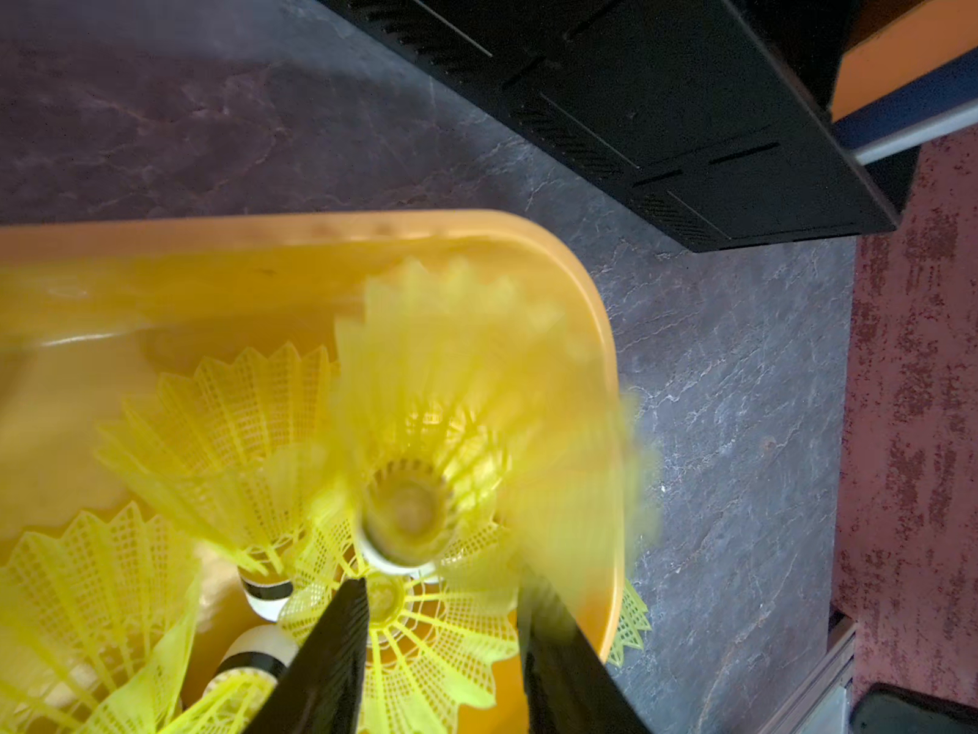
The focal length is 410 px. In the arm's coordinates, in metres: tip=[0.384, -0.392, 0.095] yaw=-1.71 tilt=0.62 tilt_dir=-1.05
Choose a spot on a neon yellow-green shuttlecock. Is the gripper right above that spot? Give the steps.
Neon yellow-green shuttlecock: pixel (55, 646)
Going straight down, the gripper lands at: (346, 482)
Offset right in the image: about -0.087 m
Offset up in the image: about -0.026 m
Image right, in the arm's axes = (cos(yaw), sin(yaw)) = (cos(-1.71), sin(-1.71)) = (-0.139, -0.990)
Image up, in the arm's axes = (-sin(yaw), cos(yaw)) = (0.990, -0.139)
Move = offset right * image right + offset up * image up = -0.087 * (-0.139, -0.990) + (-0.026) * (0.990, -0.139) = (-0.014, 0.090) m
New position = tip + move = (0.384, -0.392) + (-0.014, 0.090) = (0.370, -0.302) m
Distance to move = sqrt((-0.014)^2 + 0.090^2) = 0.091 m
Lined up (within 0.02 m)? 0.091 >= 0.02, so no
